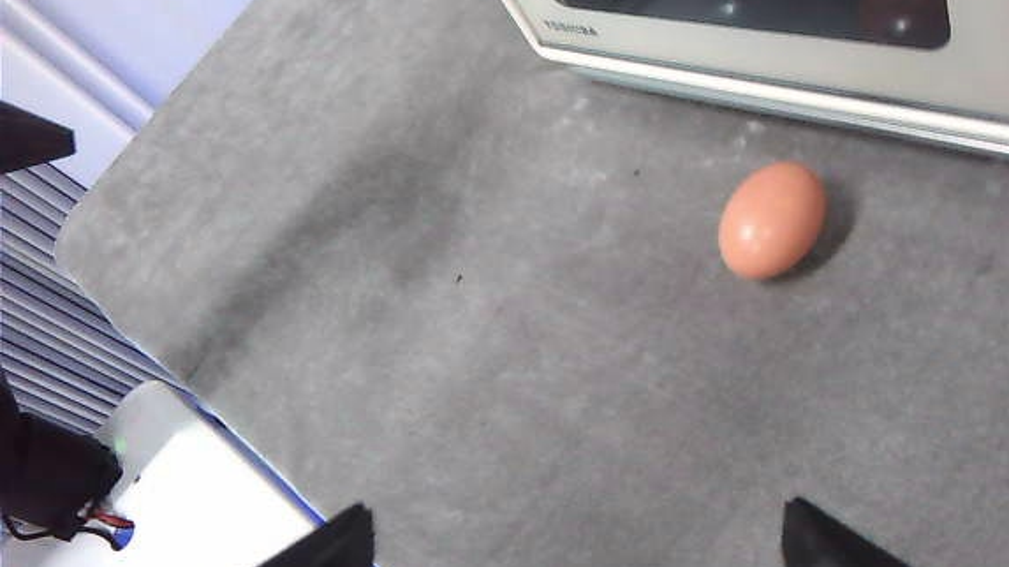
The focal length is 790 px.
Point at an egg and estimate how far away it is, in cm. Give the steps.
Pixel: (773, 222)
Edges: (726, 265), (817, 174)
Apparent size = √((817 − 726)² + (265 − 174)²) = 129 px
True size ≈ 5.8 cm
Depth = focal length × true size ÷ apparent size = 790 × 5.8 ÷ 129 = 35.5 cm
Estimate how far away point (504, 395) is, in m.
0.411
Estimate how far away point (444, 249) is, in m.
0.486
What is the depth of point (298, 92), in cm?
65.7
